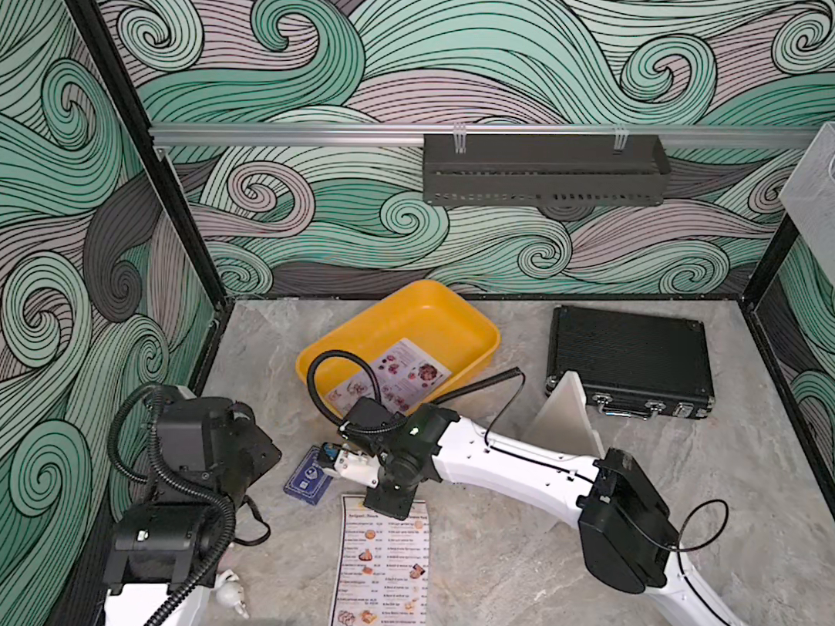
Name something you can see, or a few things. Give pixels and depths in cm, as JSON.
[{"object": "black ribbed case", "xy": [581, 338], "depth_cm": 106.8}]
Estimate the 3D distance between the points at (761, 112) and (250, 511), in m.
1.006
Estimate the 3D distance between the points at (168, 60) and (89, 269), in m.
0.353
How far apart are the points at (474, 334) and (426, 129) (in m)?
0.399
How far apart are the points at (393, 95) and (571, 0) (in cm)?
31.5
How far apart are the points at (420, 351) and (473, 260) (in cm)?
23.5
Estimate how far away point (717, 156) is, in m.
1.026
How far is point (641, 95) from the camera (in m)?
0.932
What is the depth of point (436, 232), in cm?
116.3
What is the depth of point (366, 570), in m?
0.860
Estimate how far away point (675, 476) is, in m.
0.966
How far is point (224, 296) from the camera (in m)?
1.258
